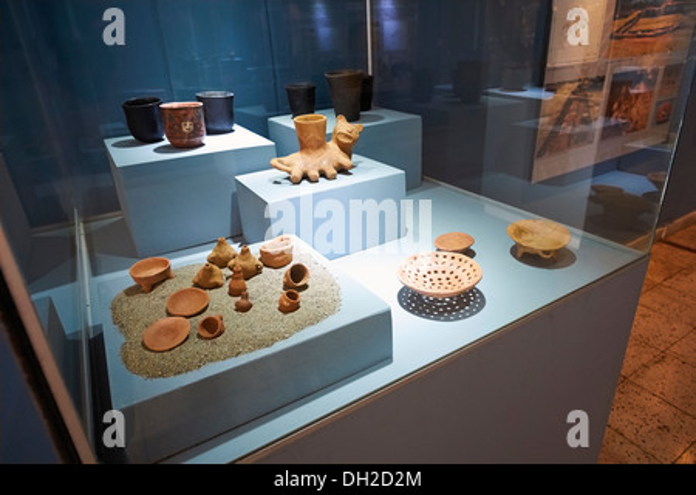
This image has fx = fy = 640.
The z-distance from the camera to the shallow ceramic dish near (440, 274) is 155cm.
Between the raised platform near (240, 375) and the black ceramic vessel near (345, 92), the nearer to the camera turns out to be the raised platform.
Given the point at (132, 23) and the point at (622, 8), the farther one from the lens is the point at (132, 23).
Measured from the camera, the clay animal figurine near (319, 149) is 182cm away.
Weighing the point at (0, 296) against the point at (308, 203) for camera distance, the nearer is the point at (0, 296).
